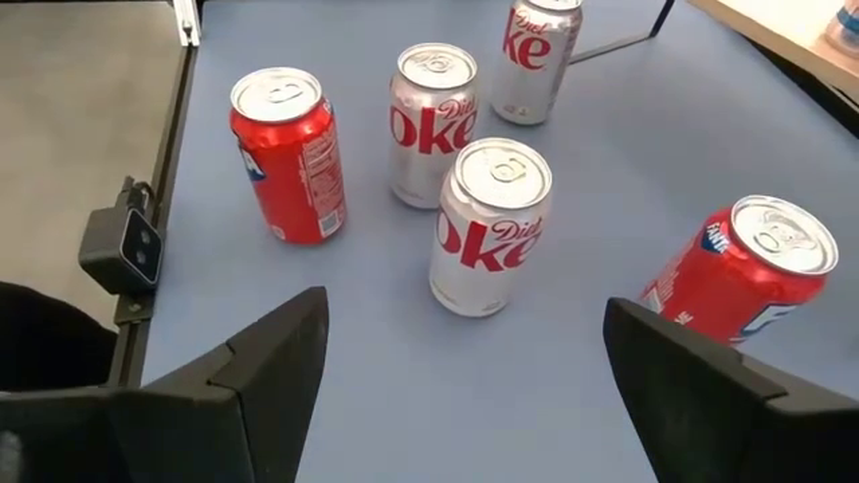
Operator: Suppose a robot must pull the red can near (282, 114), not push it, so it ends up further off-centre in the image. Which side of the red can near (282, 114) should the gripper hold, left or right?
[1] right [2] left
Robot: [2]
Operator: A gripper heading camera-right to come level with the red can near (282, 114) halts here. Which error is this, stopped short or overshot?
[1] stopped short [2] overshot
Robot: [2]
Operator: Sorting by position in the frame with the highest in the image listed first, which of the silver-topped can near (544, 20) or the red can near (282, 114) comes first?
[1] the red can [2] the silver-topped can
Robot: [2]
